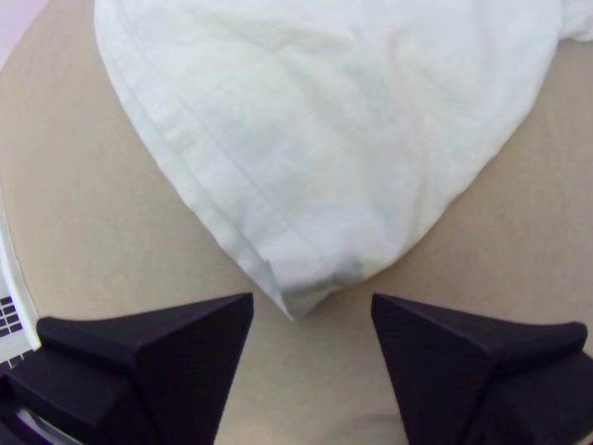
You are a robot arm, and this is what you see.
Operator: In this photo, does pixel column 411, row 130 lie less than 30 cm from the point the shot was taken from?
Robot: Yes.
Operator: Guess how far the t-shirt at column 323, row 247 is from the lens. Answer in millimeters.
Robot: 131
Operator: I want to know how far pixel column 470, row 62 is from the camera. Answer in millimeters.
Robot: 126
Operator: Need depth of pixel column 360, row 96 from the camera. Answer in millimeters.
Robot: 135
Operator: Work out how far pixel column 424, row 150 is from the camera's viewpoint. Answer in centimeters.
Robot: 13.1
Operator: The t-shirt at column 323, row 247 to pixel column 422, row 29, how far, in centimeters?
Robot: 14.3
